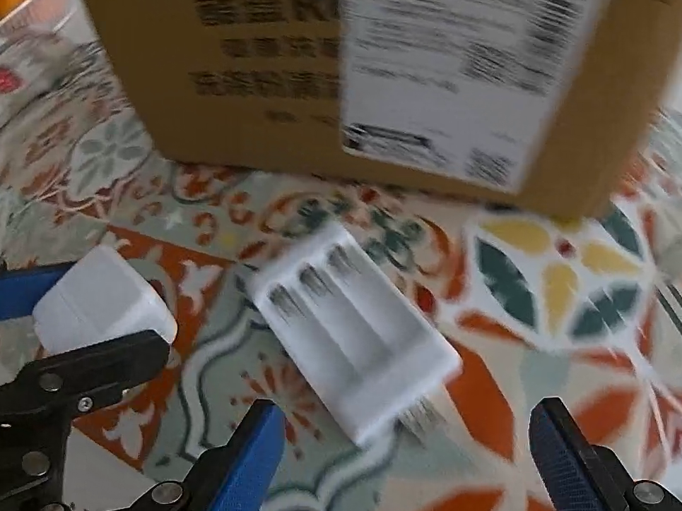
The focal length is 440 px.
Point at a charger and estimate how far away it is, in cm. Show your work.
Position in the image: (355, 347)
Edges: (297, 368), (398, 291)
Apparent size = sqrt((398 - 297)**2 + (368 - 291)**2) = 127 px
Physical size ~ 4.7 cm
Distance from the camera = focal length * physical size / apparent size = 440 * 4.7 / 127 = 16.3 cm
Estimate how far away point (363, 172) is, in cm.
18.9
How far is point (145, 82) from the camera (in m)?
0.157
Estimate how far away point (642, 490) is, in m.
0.073
